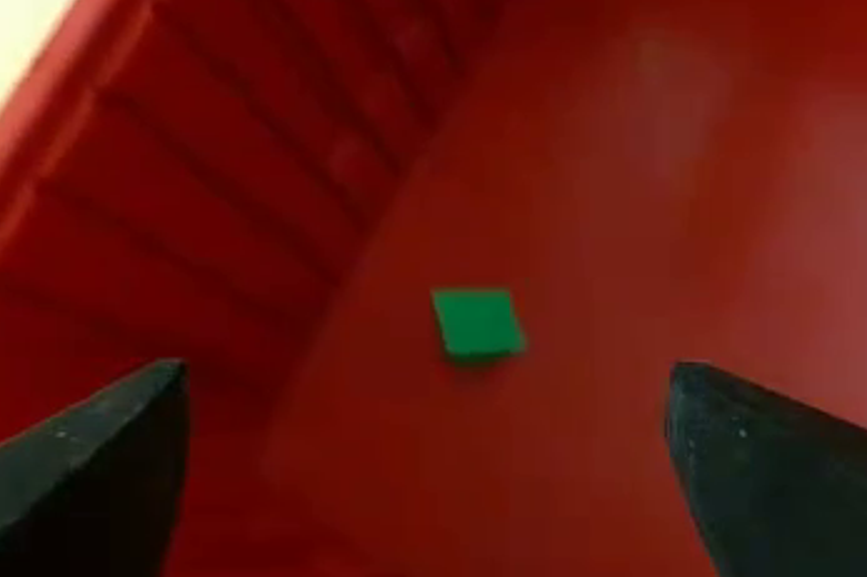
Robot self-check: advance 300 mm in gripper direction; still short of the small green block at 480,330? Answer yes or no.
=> no
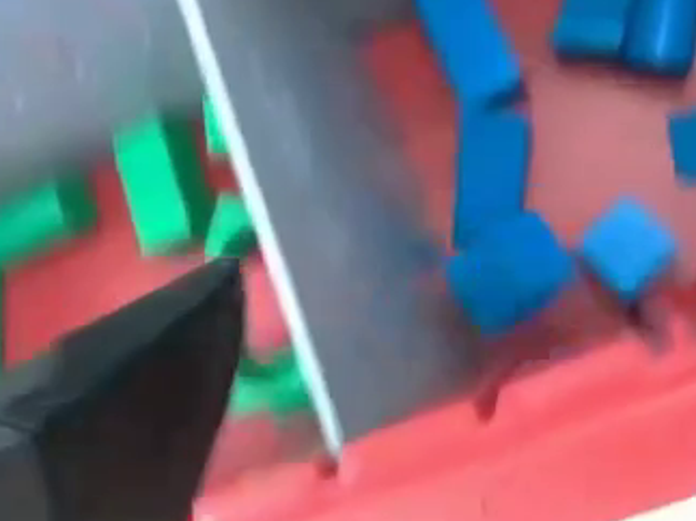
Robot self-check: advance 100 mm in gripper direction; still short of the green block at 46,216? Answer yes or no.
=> yes
